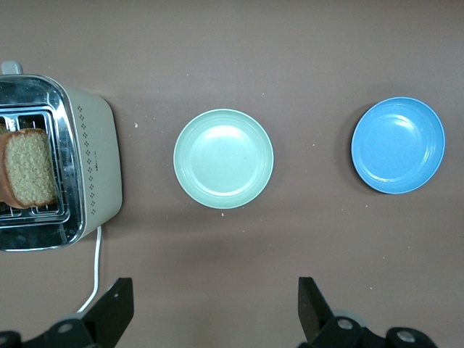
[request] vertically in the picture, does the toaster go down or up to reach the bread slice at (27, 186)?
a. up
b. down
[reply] b. down
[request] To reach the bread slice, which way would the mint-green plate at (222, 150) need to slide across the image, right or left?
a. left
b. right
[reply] a. left
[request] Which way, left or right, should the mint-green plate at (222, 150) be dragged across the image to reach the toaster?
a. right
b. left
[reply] b. left
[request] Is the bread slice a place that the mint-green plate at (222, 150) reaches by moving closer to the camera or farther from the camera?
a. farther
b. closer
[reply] b. closer
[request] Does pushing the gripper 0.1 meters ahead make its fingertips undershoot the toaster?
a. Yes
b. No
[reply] a. Yes
